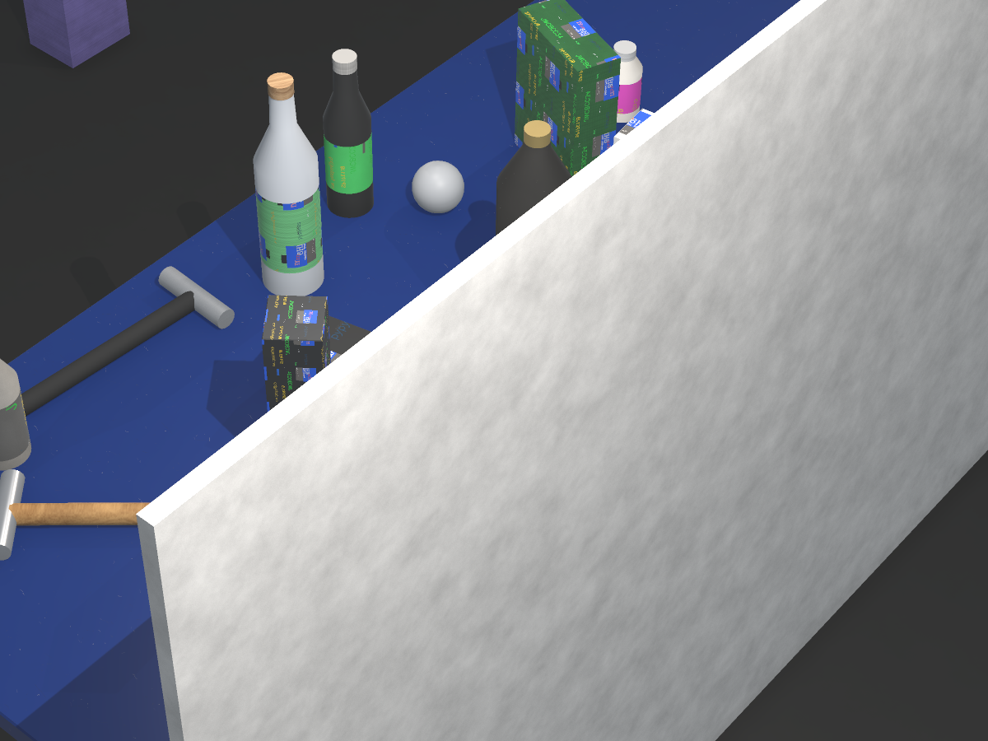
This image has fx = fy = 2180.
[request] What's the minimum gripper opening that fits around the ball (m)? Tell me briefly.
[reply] 0.07 m wide.
